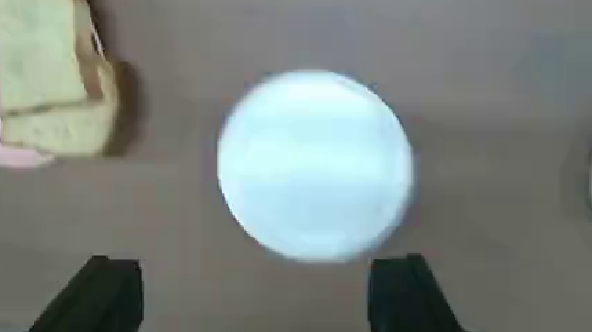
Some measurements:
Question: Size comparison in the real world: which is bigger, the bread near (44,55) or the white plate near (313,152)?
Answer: the white plate

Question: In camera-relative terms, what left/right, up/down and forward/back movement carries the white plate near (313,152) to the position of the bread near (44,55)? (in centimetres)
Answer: left 25.3 centimeters, up 9.2 centimeters, back 1.9 centimeters

